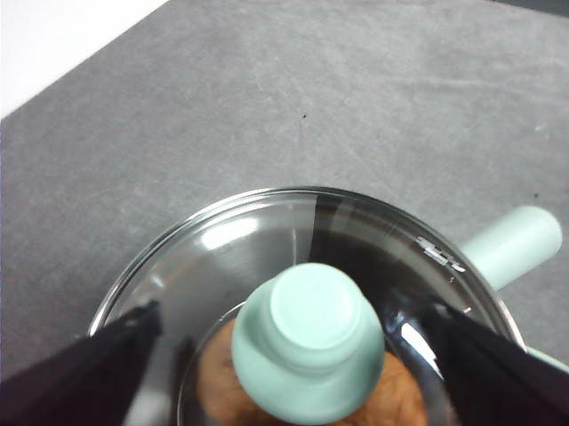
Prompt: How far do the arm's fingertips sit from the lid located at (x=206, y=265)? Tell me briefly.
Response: The gap between the jaw tips and the lid located at (x=206, y=265) is about 0.068 m.

